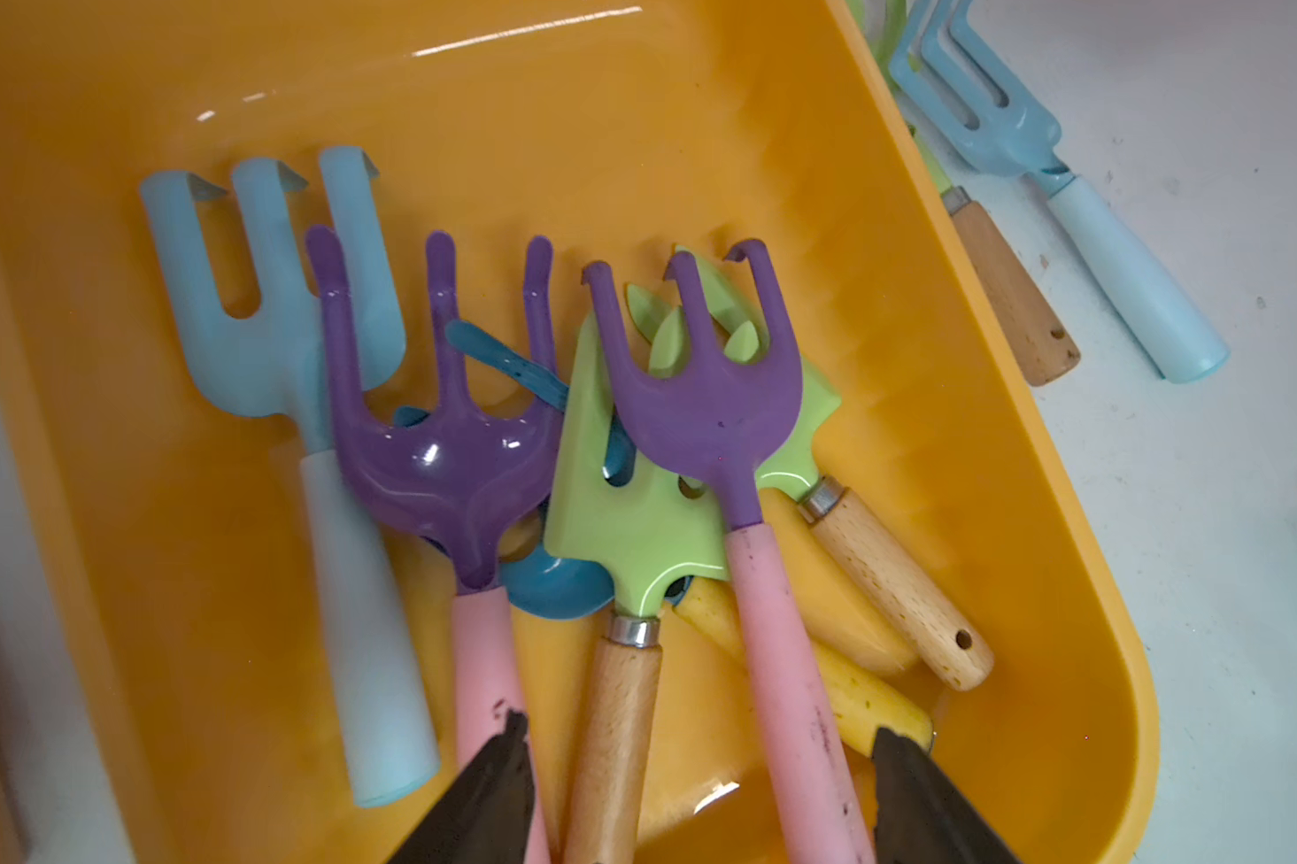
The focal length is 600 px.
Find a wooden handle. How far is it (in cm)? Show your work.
Position in the image: (607, 784)
Endpoints: (573, 781), (642, 790)
Apparent span = √((642 − 573)² + (790 − 781)²) = 70 px
Physical span ≈ 2.3 cm
Depth = focal length × physical span / apparent span = 600 × 2.3 / 70 = 19.7 cm
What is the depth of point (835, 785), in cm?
17.9
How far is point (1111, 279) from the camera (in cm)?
27.9
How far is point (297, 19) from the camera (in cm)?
20.8
